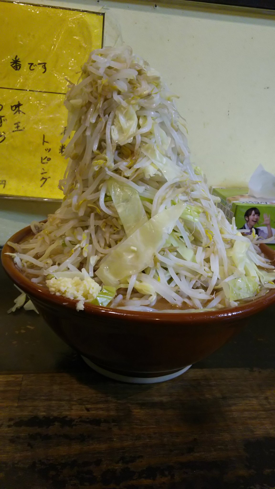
(1) Of the tissue box and the bowl foot ring, which has the smaller depth?
Solution: bowl foot ring
(2) What is the length of the bowl foot ring at its widest or tallest, whichever is longer? In centimetres, please. Roughly is fine.
Solution: 8
(3) How far do you reckon the cabbage piece near (138, 247) is from the tissue box near (242, 204)? In centimetres, please. Roughly is fine.
Solution: 25
